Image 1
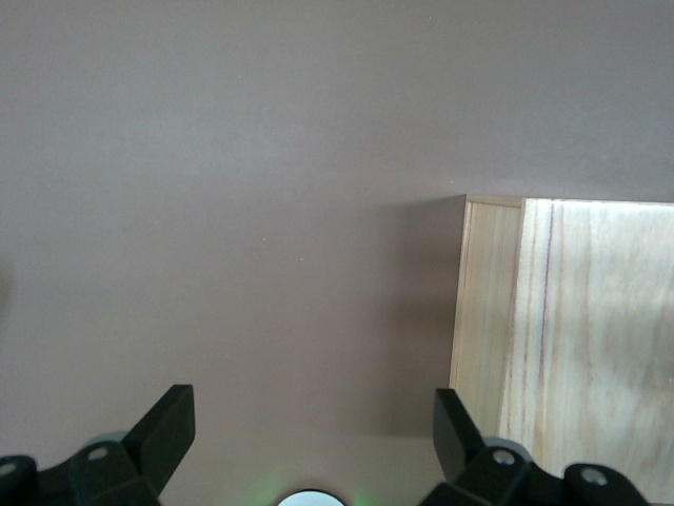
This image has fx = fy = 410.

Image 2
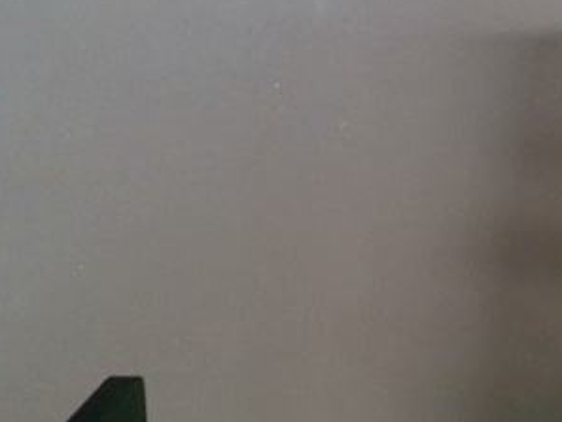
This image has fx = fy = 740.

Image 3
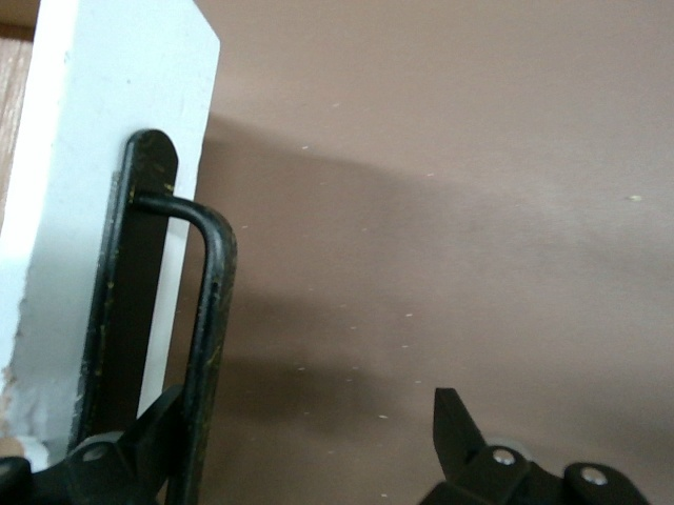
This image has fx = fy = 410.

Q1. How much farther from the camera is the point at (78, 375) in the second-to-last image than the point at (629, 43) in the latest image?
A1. 0.491 m

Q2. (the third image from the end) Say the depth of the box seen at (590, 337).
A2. 0.438 m

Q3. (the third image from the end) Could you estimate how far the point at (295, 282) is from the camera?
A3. 0.654 m

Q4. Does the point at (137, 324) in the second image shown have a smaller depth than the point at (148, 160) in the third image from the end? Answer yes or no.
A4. no

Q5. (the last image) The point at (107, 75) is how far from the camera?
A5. 0.129 m

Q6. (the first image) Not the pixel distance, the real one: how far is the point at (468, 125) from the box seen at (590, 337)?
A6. 0.343 m

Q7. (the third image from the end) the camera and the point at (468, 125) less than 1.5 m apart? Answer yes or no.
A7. yes

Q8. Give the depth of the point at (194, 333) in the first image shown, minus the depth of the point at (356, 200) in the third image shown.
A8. 0.388 m

